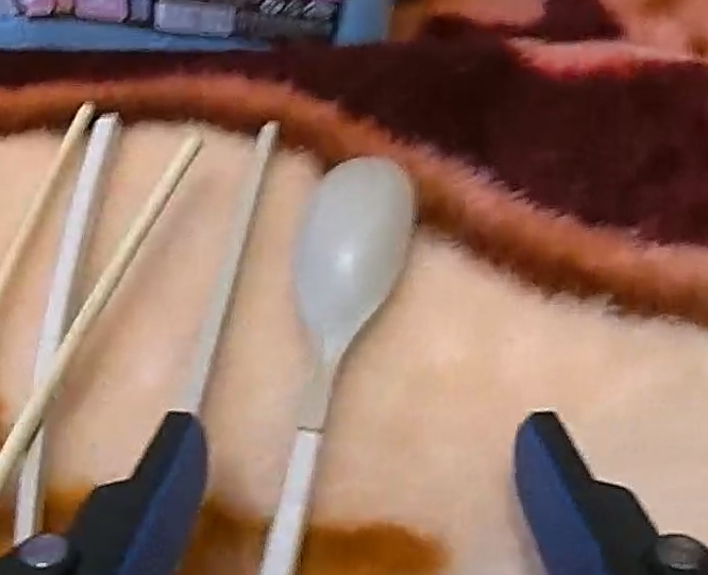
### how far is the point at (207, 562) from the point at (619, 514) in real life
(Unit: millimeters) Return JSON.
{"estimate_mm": 87}

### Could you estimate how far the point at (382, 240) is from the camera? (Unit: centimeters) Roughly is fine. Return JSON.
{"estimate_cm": 16}

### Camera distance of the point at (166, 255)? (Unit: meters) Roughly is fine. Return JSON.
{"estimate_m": 0.17}

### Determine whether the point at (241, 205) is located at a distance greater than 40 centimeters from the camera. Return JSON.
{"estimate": false}

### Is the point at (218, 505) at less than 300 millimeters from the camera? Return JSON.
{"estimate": true}

